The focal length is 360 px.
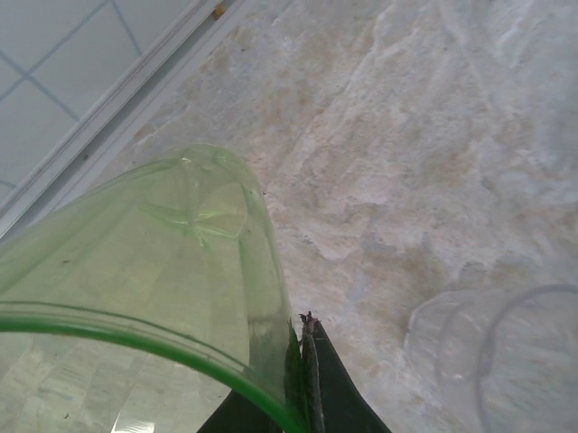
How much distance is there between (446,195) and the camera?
248 millimetres

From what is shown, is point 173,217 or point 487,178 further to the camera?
point 487,178

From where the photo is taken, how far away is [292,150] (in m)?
0.24

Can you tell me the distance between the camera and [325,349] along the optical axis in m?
0.07

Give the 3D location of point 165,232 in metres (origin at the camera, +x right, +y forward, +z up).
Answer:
(-0.076, 0.220, -0.009)

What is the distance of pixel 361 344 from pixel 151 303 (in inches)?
5.20

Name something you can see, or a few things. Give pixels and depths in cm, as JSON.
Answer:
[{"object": "lime green cup", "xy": [163, 262], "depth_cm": 21.4}]

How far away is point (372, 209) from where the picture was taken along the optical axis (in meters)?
0.24

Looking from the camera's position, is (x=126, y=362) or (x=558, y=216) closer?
(x=126, y=362)

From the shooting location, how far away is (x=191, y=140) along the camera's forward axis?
234 mm

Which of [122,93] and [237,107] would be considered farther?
[122,93]

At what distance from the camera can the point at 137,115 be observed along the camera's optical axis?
23.5 cm

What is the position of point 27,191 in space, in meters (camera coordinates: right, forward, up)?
(-0.186, 0.250, 0.019)

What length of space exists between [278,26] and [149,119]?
0.11 metres

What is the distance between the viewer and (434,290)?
0.24m

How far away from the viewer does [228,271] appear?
0.744ft

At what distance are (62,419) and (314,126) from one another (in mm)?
239

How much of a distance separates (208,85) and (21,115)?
0.12 m
